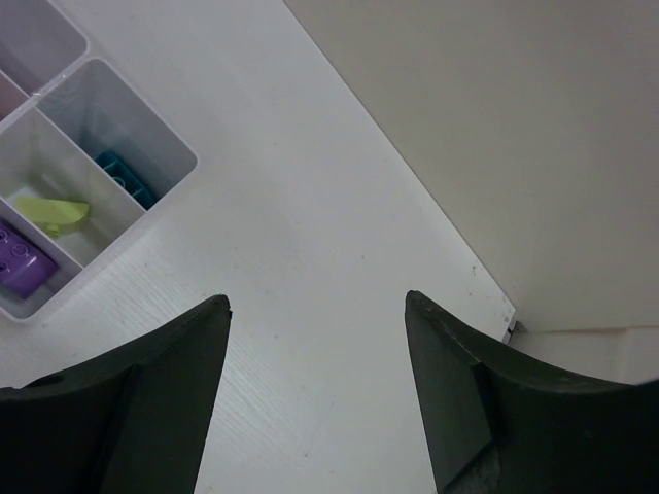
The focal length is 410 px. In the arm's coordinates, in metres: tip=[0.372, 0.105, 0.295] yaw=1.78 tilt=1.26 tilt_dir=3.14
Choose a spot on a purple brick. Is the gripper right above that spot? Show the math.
Purple brick: at (26, 268)
Going straight down, the gripper lands at: (161, 353)
Error right in the picture ≈ -0.108 m
Error up in the picture ≈ 0.053 m
Picture right, in the arm's axes = (cos(yaw), sin(yaw)) = (cos(1.78), sin(1.78)) = (-0.208, 0.978)
Picture up, in the arm's axes = (-sin(yaw), cos(yaw)) = (-0.978, -0.208)
Move = error right × picture right + error up × picture up = -0.108 × (-0.208, 0.978) + 0.053 × (-0.978, -0.208) = (-0.029, -0.117) m
Goal = tip + move = (0.372, 0.105) + (-0.029, -0.117) = (0.343, -0.012) m
Length of the move = √((-0.029)² + (-0.117)²) = 0.121 m
Lined up (within 0.02 m)? 0.121 ≥ 0.02, so no
